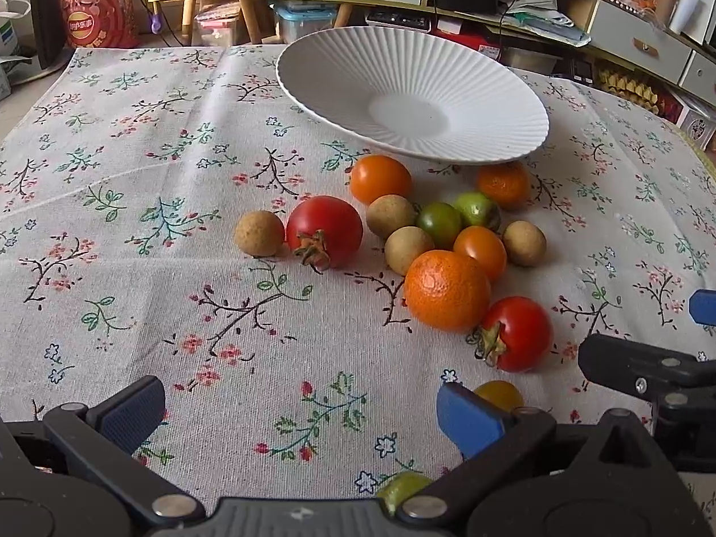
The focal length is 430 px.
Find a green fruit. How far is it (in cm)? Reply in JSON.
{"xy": [438, 218], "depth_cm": 22.3}
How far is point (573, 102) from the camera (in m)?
0.367
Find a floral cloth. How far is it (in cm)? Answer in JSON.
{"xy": [86, 267], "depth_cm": 22.2}
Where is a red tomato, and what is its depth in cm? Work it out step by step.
Pixel: (324, 228)
Opposite edges: (298, 205), (350, 257)
Apparent size = sqrt((350 - 298)**2 + (257 - 205)**2) = 74 px
True size ~ 3.7 cm
Depth = focal length * true size / apparent size = 430 * 3.7 / 74 = 21.5 cm
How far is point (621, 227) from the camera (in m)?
0.253
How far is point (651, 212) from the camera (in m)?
0.263
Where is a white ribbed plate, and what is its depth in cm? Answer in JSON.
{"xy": [416, 94], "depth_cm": 32.8}
